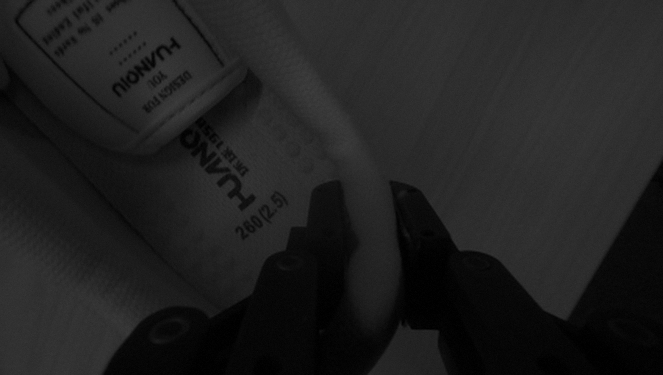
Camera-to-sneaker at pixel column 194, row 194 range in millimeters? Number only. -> 128
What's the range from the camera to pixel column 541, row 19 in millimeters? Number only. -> 153
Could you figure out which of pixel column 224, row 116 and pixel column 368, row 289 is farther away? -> pixel column 224, row 116
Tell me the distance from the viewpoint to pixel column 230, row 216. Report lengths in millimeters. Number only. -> 131
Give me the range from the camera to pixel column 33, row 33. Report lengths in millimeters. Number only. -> 100
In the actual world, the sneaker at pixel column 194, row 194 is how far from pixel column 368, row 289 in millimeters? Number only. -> 83
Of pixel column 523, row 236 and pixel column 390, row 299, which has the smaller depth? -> pixel column 390, row 299
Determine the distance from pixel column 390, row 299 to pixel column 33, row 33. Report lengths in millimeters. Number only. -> 125
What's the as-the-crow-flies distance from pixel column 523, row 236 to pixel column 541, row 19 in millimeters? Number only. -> 101
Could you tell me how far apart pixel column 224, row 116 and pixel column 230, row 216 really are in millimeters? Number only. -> 38
